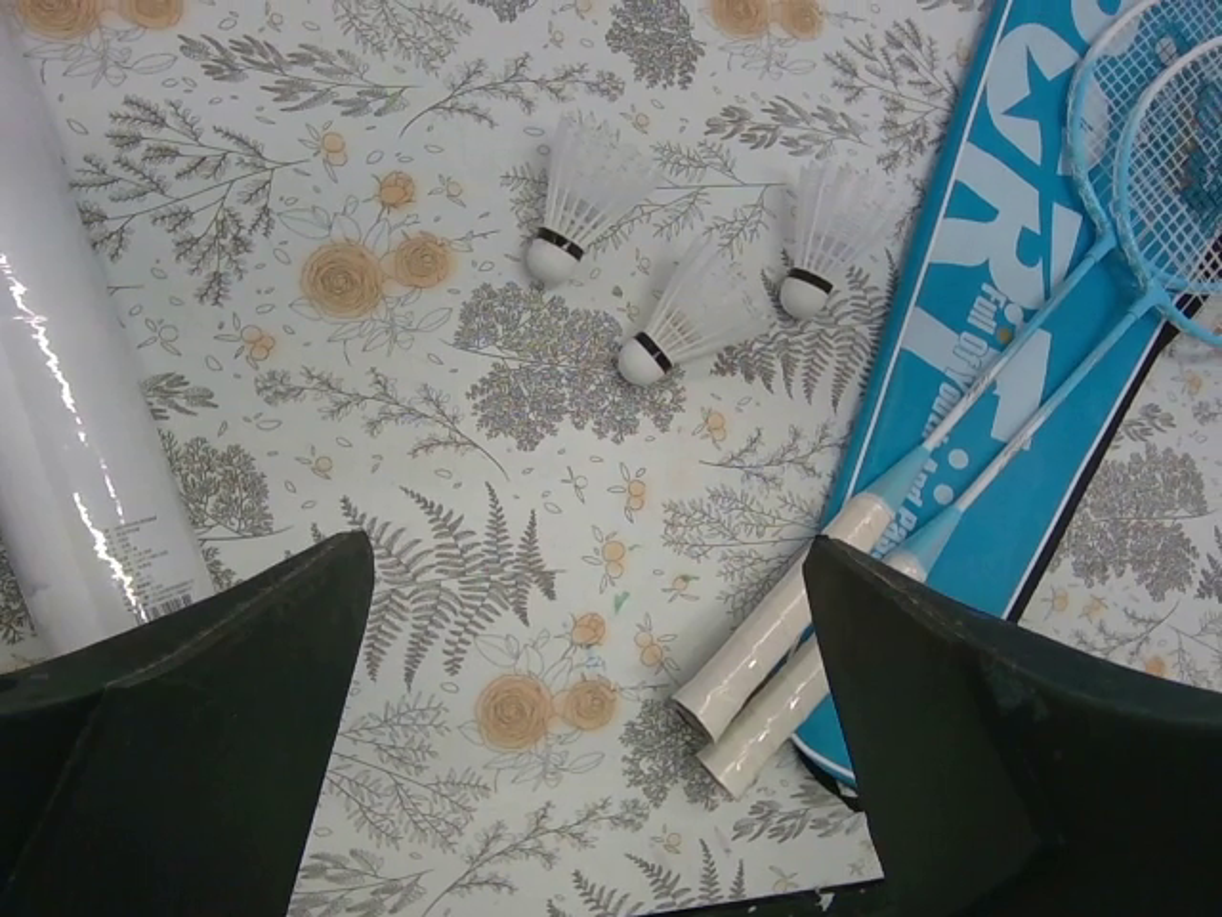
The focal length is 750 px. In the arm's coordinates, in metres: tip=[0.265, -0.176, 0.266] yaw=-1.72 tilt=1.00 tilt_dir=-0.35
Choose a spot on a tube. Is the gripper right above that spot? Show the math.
Tube: pixel (58, 383)
Spot straight below the gripper: (448, 542)
Gap right in the image ~ -0.161 m
Gap up in the image ~ 0.064 m
Image right, in the arm's axes = (cos(yaw), sin(yaw)) = (cos(-1.72), sin(-1.72)) = (-0.149, -0.989)
Image up, in the arm's axes = (-sin(yaw), cos(yaw)) = (0.989, -0.149)
Move = gap right * image right + gap up * image up = -0.161 * (-0.149, -0.989) + 0.064 * (0.989, -0.149) = (0.087, 0.150) m
Target = tip + move = (0.265, -0.176) + (0.087, 0.150) = (0.352, -0.026) m
Length of the move = sqrt(0.087**2 + 0.150**2) = 0.173 m
Lined up (within 0.02 m)? 0.173 >= 0.02, so no
